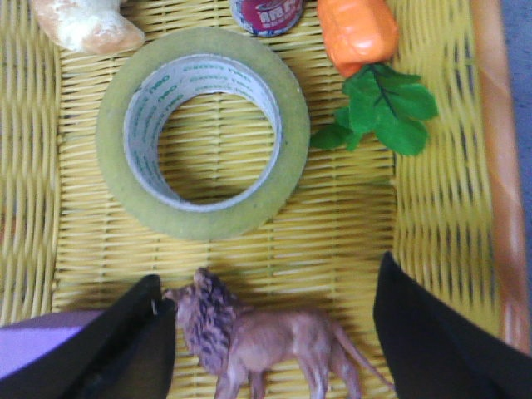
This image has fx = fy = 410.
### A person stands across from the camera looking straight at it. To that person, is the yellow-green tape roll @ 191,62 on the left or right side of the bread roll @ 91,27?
left

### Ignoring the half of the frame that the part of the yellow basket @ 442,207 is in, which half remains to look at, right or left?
left

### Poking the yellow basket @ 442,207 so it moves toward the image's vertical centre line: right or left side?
right

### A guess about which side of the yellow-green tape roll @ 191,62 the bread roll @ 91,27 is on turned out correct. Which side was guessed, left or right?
left

